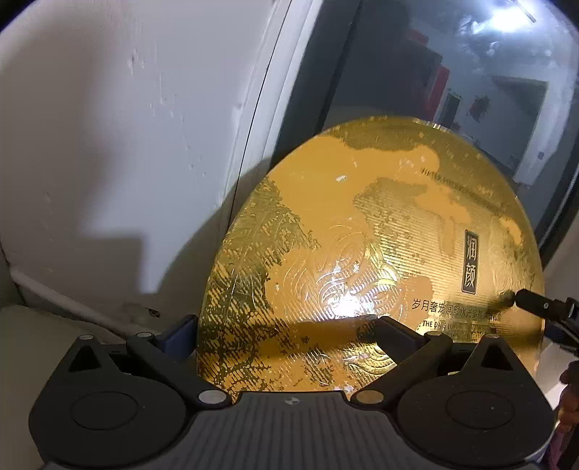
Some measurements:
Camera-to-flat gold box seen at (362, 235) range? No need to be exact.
0.16 m from the camera.
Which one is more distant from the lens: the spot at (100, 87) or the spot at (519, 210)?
The spot at (519, 210) is further.
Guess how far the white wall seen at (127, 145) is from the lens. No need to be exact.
Its depth is about 0.15 m.
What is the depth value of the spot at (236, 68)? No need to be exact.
The depth is 0.13 m.
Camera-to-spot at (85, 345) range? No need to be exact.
That's 0.07 m.
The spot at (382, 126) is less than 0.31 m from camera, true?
yes
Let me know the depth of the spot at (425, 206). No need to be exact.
About 0.18 m.
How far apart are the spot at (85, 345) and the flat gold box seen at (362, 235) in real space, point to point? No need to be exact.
Just about 0.16 m.
